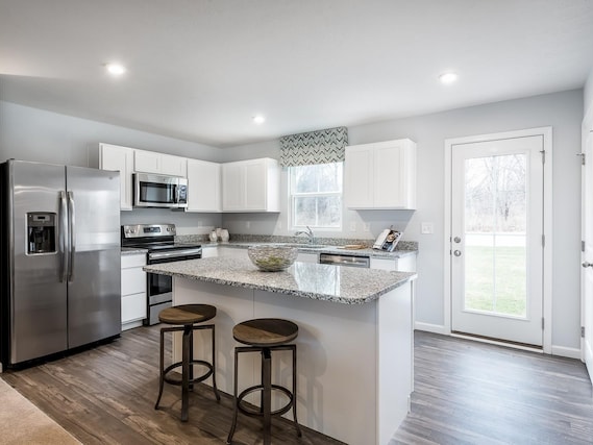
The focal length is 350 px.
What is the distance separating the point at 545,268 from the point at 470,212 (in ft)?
2.80

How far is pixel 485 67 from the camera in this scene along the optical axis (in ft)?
8.88

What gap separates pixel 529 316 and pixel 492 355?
598mm

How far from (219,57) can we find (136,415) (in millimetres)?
2533

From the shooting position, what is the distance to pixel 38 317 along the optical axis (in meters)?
3.03

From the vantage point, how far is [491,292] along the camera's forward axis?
3.60m

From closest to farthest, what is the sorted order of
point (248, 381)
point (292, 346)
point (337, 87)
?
point (292, 346) → point (248, 381) → point (337, 87)

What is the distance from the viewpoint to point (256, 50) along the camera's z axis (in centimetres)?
245

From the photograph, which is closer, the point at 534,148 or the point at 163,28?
the point at 163,28

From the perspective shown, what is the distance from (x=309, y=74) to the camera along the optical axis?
285 cm

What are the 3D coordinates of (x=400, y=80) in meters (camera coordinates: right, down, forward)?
(0.90, -1.22, 2.97)

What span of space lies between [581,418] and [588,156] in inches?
76.9

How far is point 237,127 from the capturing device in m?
4.55

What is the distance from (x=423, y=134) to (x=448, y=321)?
2.12 m

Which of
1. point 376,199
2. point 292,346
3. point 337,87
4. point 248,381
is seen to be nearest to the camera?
point 292,346

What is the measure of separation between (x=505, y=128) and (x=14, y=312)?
483cm

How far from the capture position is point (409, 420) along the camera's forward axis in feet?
7.18

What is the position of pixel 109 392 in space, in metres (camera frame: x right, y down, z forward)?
(-1.37, 1.25, 2.55)

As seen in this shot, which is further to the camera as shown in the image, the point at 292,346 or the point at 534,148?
the point at 534,148

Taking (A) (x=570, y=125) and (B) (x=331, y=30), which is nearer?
(B) (x=331, y=30)

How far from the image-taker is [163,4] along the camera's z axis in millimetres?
1916

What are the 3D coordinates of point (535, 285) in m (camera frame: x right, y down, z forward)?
(2.33, 0.61, 3.37)

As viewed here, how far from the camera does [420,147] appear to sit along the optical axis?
13.1ft
